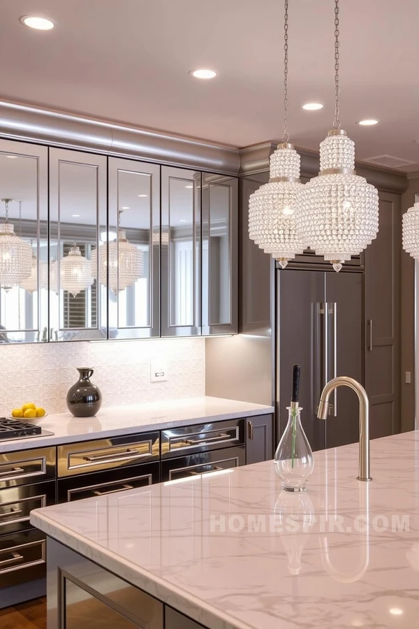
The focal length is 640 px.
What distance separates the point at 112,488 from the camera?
3377 millimetres

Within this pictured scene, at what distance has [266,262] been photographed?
4.11 metres

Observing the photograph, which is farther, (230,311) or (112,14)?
(230,311)

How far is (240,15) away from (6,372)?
229 centimetres

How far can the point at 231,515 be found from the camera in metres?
1.76

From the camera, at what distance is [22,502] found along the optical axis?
10.0ft

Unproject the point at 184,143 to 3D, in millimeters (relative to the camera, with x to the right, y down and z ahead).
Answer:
(-157, -1054, 3957)

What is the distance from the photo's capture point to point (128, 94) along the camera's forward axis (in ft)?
10.3

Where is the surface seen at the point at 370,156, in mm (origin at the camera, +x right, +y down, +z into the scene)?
(1128, -1103, 4492)

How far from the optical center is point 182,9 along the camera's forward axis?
7.39 feet

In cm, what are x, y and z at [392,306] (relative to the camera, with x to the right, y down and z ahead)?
(144, -6, 507)

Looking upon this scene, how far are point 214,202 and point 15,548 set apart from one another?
237 centimetres

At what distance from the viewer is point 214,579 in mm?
1327

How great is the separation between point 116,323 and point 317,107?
5.31ft

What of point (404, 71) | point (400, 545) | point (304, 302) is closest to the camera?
point (400, 545)

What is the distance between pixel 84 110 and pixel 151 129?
0.50 m

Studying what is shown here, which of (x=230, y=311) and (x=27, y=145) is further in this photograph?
(x=230, y=311)

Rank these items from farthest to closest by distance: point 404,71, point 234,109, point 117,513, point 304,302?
point 304,302 → point 234,109 → point 404,71 → point 117,513

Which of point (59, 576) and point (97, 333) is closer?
point (59, 576)

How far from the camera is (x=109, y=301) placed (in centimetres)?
368

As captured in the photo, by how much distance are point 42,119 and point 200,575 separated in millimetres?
2670

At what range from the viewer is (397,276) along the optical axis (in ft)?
16.8

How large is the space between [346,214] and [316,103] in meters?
1.72
